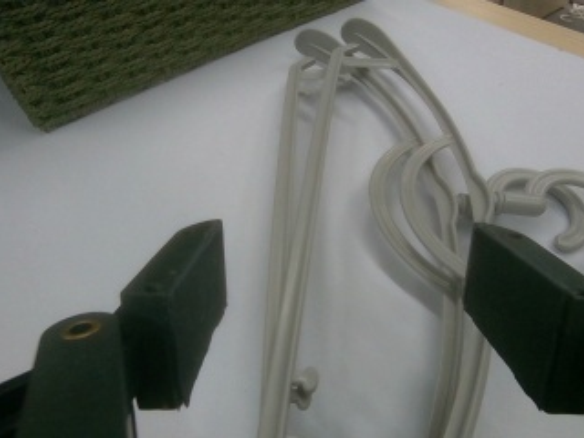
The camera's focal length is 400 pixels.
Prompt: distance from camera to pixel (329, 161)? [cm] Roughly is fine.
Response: 28 cm

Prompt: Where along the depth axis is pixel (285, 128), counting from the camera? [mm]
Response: 299 mm

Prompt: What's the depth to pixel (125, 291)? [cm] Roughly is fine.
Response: 7 cm

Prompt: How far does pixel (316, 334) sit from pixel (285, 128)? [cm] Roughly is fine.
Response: 16 cm

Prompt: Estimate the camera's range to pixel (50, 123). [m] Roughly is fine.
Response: 0.32 m

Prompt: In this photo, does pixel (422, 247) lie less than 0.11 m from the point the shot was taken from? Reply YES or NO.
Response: NO

